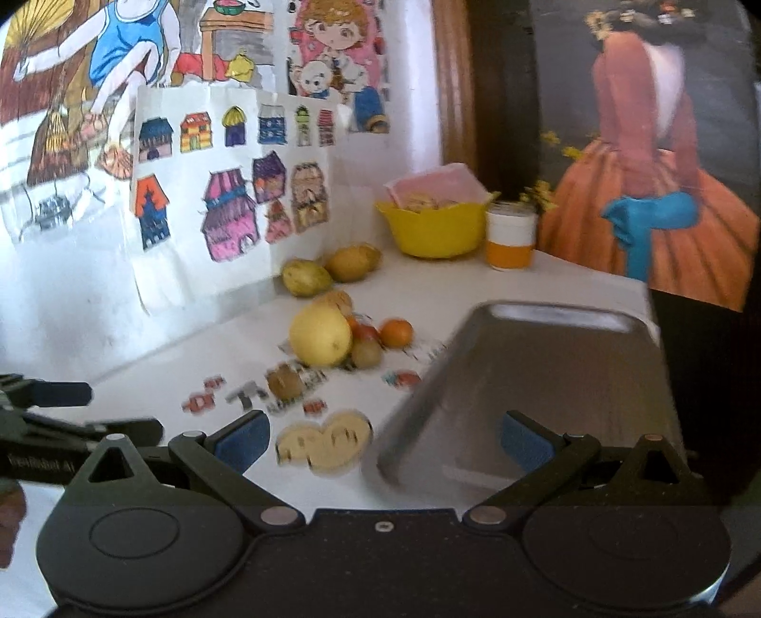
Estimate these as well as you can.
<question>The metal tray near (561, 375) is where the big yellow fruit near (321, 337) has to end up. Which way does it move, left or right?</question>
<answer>right</answer>
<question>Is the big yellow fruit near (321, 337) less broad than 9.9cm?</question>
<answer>Yes.</answer>
